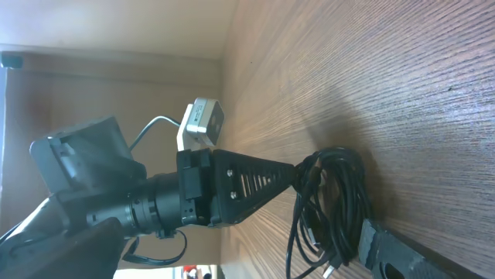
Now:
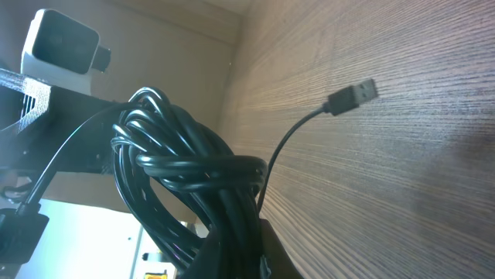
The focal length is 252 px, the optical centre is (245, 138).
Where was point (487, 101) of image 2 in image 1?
[387, 113]
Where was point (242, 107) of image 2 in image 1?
[236, 143]
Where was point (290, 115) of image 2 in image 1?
[272, 144]
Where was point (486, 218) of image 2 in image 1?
[407, 205]
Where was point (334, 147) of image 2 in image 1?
hidden
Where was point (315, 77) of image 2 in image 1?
[282, 108]
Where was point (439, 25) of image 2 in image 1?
[348, 57]
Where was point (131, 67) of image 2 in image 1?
[131, 130]
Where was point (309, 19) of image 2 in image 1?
[268, 59]
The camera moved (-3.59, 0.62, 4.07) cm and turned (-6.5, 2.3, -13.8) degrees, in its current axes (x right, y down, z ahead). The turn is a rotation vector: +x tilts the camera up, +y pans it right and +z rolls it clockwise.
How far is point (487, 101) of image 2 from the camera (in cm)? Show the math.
In image 1: (387, 113)
Lens distortion: small
Without the rotation = (387, 113) rotated by (6.5, -2.3, 13.8) degrees = (381, 118)
Disparity in x = 381 - 487 = -106 px
Pixels from centre = 381 - 245 = 136 px
Depth = (focal length * move right - pixels from centre * move ahead) / disparity = (252 * (-3.59) - 136 * 4.07) / (-106) = (-904.68 - 553.52) / (-106) = -1458.2 / (-106) = 13.8 cm
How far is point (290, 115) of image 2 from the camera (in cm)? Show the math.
In image 1: (272, 144)
Lens distortion: small
Without the rotation = (272, 144) rotated by (6.5, -2.3, 13.8) degrees = (263, 121)
Disparity in x = 263 - 290 = -27 px
Pixels from centre = 263 - 245 = 18 px
Depth = (focal length * move right - pixels from centre * move ahead) / disparity = (252 * (-3.59) - 18 * 4.07) / (-27) = (-904.68 - 73.26) / (-27) = -977.94 / (-27) = 36.2 cm
